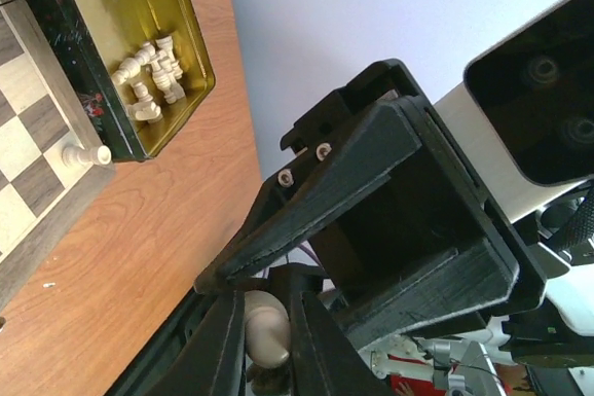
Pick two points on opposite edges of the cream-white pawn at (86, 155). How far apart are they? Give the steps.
Physical size ~ 3.4 cm
Edge pixels: (62, 155), (111, 155)
Apparent size = 111 - 62 = 49 px
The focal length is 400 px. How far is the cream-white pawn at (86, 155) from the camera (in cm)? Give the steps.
Depth = focal length * physical size / apparent size = 400 * 3.4 / 49 = 27.8 cm
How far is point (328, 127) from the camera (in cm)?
16.7
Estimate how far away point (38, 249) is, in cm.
25.9
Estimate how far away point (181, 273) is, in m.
0.465
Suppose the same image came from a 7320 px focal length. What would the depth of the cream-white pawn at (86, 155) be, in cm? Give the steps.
Depth = focal length * physical size / apparent size = 7320 * 3.4 / 49 = 507.9 cm
